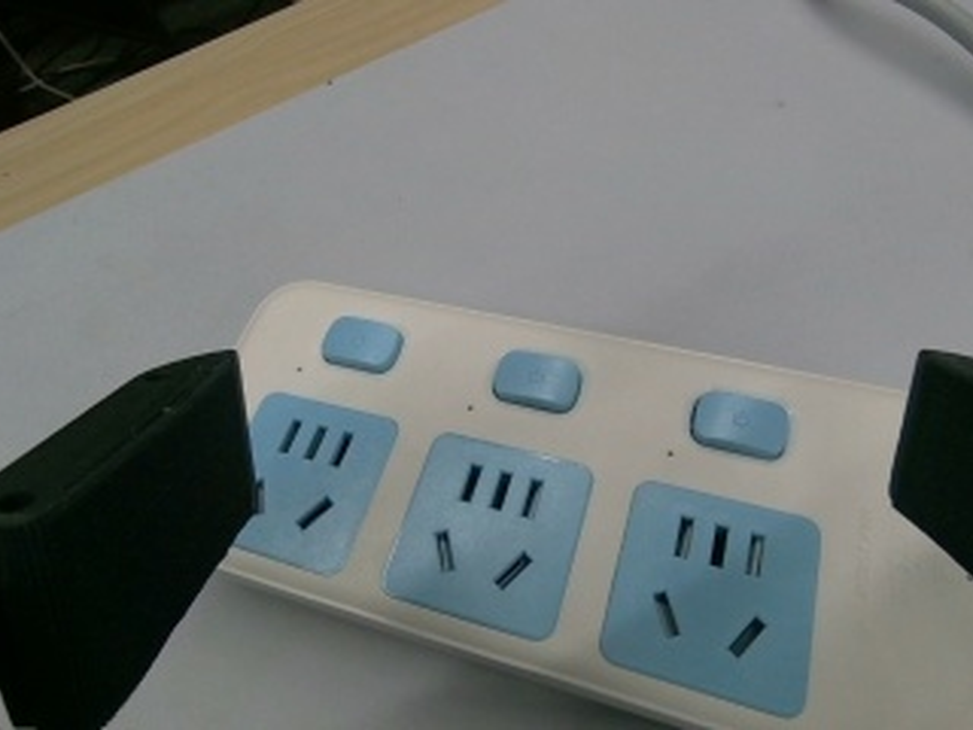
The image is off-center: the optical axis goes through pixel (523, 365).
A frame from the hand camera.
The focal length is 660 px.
### With axes x forward, y right, z up, give the vector in centimetres that goes from the camera to the power strip.
(12.7, 1.1, -2.7)

### Using the camera axes x forward, y right, z up, what are the x, y, z coordinates of the small blue switch button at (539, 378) in centimetres?
(14.1, 0.3, -0.3)

